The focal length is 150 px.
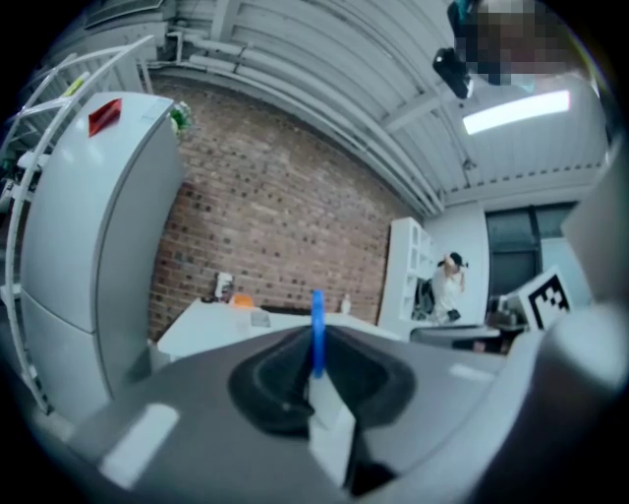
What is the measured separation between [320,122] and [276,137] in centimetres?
60.7

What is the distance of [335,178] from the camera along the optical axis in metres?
1.381

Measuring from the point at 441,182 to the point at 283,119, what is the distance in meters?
2.656

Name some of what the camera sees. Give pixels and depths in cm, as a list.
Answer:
- scissors [316,331]: 10.2 cm

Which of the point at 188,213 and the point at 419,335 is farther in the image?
the point at 188,213

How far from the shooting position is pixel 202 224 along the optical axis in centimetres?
81.0

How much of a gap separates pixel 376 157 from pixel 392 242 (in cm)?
106.1

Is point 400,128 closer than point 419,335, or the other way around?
point 419,335

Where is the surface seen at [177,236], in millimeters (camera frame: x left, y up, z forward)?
(857, 95, 724)

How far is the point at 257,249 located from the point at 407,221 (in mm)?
1651

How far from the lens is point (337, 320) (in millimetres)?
1024

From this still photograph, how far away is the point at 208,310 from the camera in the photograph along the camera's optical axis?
64.5 cm

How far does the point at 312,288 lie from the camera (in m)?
1.194

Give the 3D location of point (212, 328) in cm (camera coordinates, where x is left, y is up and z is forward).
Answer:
(41.7, -31.0, 49.4)

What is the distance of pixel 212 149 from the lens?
0.822 m

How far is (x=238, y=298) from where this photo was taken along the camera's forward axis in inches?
33.06

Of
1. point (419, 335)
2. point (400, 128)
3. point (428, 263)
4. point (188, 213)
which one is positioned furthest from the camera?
point (428, 263)

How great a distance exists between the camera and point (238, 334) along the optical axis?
52.2cm
